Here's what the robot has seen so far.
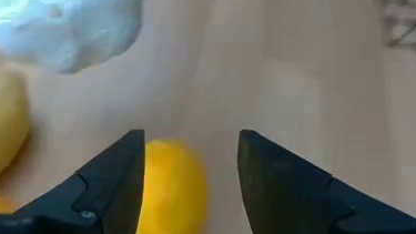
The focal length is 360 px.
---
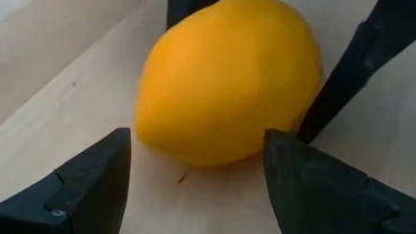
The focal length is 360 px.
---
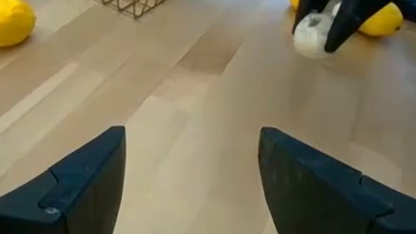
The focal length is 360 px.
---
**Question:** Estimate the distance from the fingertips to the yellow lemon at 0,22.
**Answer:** 12.0 inches

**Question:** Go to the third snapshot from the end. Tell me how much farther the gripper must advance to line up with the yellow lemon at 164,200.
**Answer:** 1.7 inches

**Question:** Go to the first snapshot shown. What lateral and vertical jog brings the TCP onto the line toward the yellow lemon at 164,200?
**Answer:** left 0.3 inches, then down 2.0 inches

